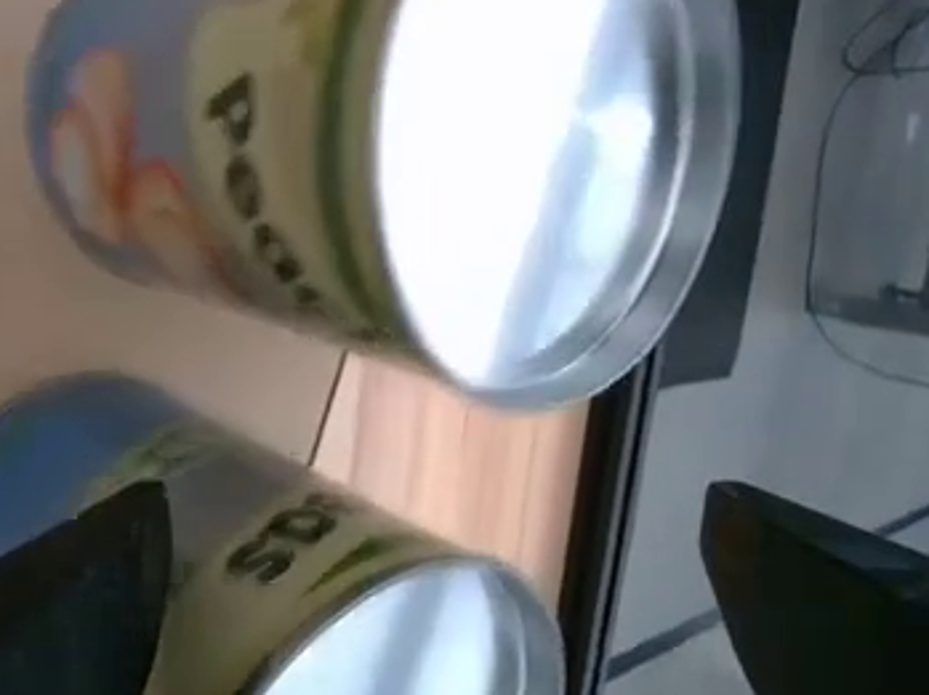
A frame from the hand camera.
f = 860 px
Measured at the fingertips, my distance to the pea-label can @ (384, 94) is 5.1 cm.
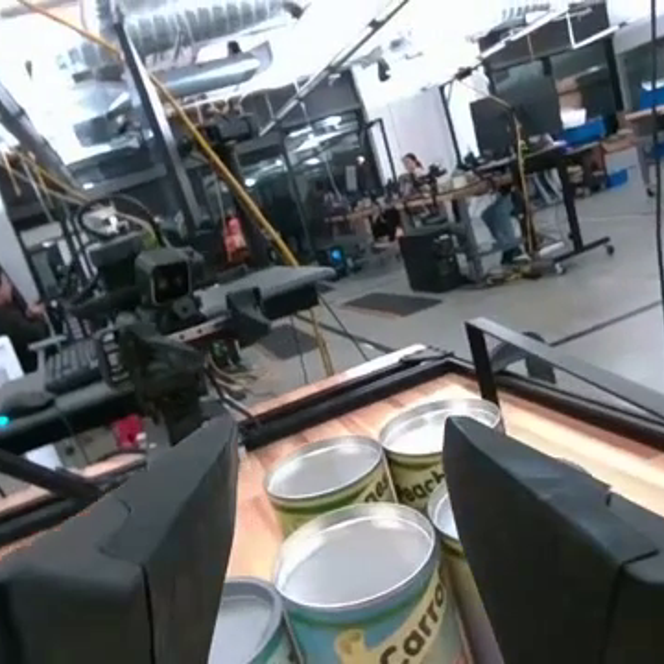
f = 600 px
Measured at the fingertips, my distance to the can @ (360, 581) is 13.4 cm.
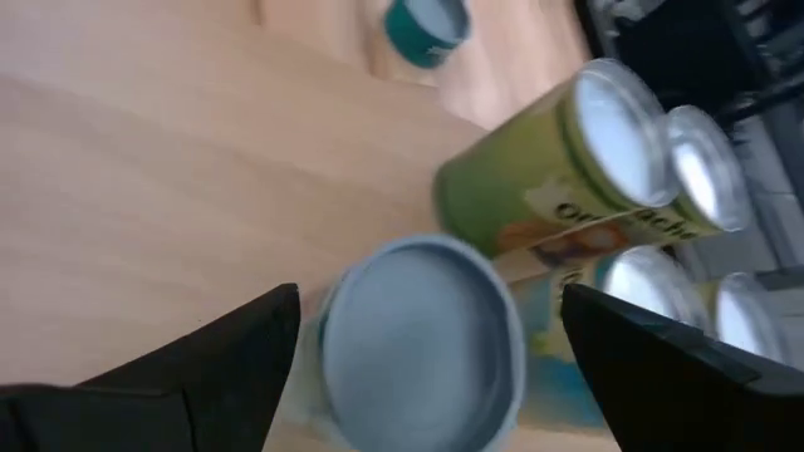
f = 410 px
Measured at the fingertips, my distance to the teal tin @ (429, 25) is 26.0 cm.
